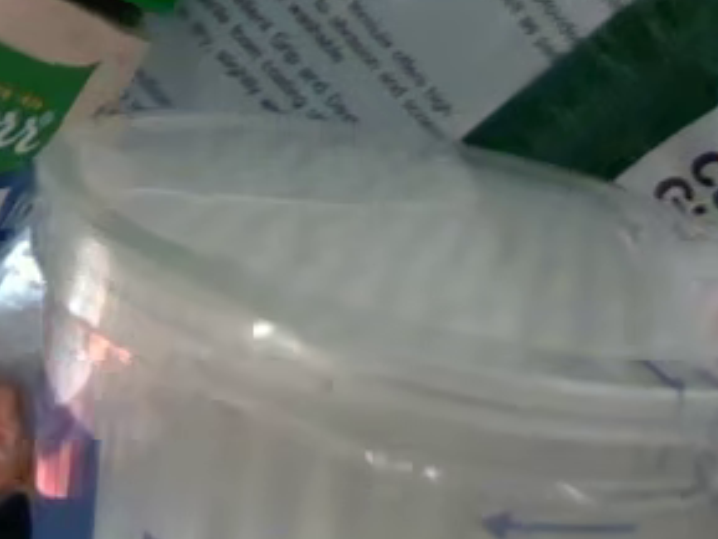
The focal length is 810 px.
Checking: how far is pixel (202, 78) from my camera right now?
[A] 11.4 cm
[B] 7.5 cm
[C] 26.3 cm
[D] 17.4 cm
A
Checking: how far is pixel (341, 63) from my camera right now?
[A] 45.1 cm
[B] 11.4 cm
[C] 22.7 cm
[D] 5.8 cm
B
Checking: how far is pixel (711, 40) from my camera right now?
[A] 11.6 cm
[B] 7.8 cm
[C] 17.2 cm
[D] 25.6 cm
A
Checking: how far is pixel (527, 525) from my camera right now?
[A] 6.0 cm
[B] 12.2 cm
A
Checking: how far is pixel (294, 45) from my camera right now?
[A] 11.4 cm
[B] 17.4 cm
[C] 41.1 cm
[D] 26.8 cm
A
